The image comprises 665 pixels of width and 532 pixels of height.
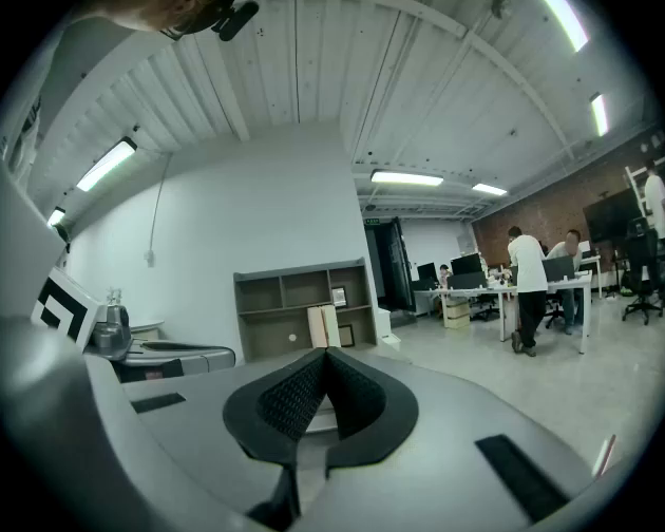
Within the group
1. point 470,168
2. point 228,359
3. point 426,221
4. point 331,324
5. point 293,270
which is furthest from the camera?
point 426,221

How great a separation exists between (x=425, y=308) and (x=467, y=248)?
2.340 m

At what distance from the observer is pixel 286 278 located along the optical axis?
1.100 metres

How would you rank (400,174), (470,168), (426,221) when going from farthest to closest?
(426,221) → (470,168) → (400,174)

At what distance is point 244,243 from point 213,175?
78.2 centimetres

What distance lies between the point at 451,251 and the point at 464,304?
200.6cm

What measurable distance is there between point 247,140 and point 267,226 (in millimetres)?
1007

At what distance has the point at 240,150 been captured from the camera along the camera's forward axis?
121.3cm

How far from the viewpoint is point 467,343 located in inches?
69.75

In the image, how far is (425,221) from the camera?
398.7cm

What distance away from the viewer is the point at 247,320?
1028mm

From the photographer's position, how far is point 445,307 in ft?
8.659

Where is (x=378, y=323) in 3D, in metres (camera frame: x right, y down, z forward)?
(0.325, 0.409, 1.077)

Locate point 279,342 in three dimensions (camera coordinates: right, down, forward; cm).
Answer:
(-37.7, 54.0, 103.9)

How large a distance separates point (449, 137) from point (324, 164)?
1915 mm

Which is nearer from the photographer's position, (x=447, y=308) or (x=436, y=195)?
(x=447, y=308)

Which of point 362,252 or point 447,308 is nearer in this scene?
point 362,252

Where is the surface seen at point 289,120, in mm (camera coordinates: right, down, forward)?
(-440, -1490, 1281)

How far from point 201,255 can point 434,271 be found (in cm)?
367.9

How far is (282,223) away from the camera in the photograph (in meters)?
1.157

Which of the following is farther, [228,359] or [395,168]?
[395,168]

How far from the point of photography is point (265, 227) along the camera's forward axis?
3.734 ft

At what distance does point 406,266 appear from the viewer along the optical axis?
3363 mm
